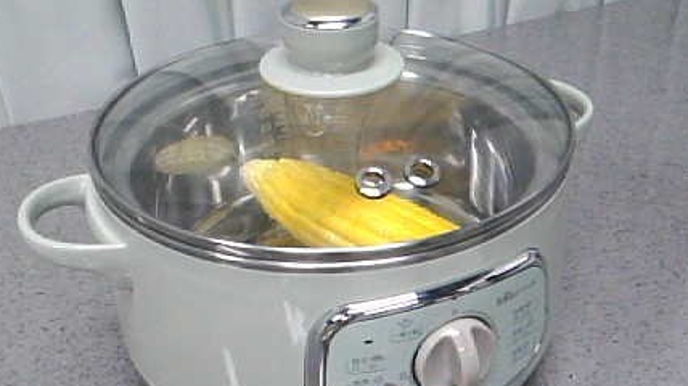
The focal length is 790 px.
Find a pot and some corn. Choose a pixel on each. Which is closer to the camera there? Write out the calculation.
Pot: at (269, 338), depth: about 32.9 cm
Corn: at (315, 201), depth: about 42.9 cm
Comparison: 32.9 < 42.9
Closer: pot
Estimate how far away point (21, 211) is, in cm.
36.0
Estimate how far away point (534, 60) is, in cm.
80.5
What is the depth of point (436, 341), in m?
0.325
